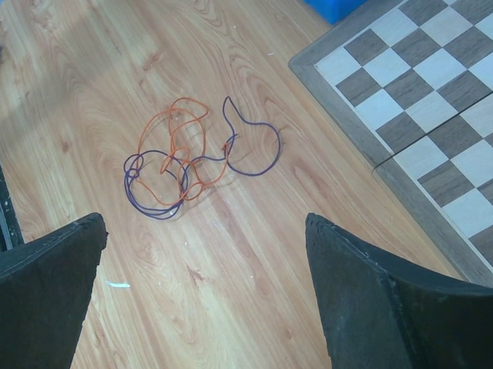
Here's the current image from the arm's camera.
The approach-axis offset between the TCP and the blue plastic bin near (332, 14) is 0.261 meters.
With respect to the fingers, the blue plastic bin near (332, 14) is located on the right.
